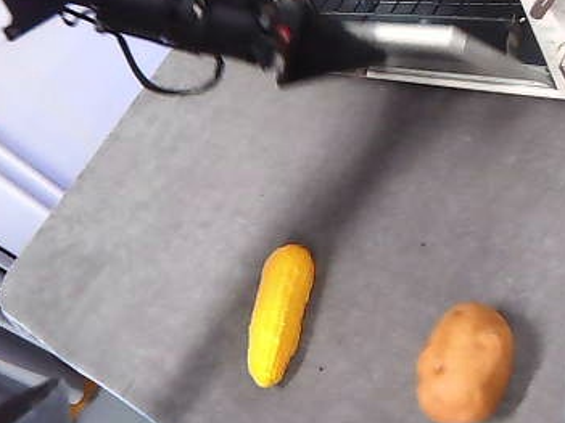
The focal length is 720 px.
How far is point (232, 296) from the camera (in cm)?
71.7
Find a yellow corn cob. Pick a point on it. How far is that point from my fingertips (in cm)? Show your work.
Where the fingertips would meet: pixel (327, 396), depth: about 13.4 cm
Yellow corn cob: pixel (288, 271), depth: about 64.9 cm
Forward = object depth - fingertip depth = 64.9 - 13.4 = 51.5 cm
Right of the fingertips: about -3.6 cm
Down from the fingertips: about -1.3 cm
Distance = sqrt(forward^2 + right^2 + down^2) = sqrt(51.5^2 + (-3.6)^2 + (-1.3)^2) = 51.6 cm
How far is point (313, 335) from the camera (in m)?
0.643
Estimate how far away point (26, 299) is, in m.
0.892
